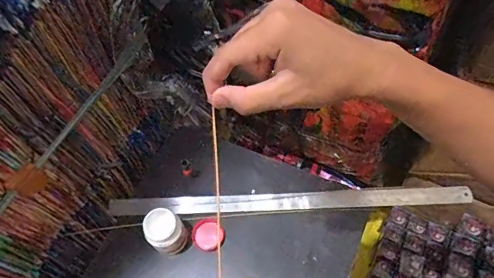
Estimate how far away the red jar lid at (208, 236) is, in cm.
67.5
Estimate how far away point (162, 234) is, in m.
0.615
